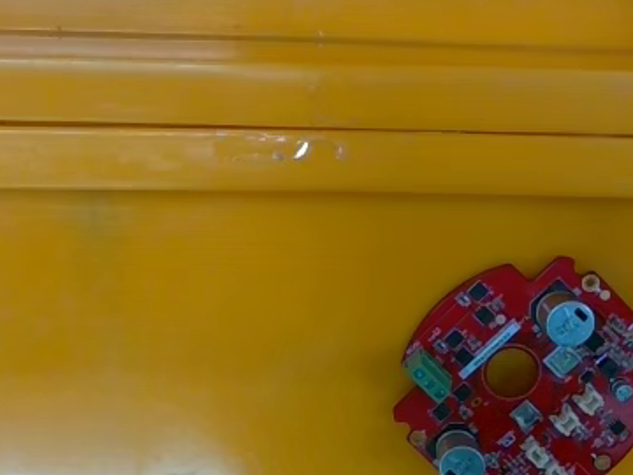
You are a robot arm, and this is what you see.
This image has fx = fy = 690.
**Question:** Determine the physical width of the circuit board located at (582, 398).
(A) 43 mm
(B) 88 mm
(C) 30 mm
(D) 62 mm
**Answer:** (B) 88 mm

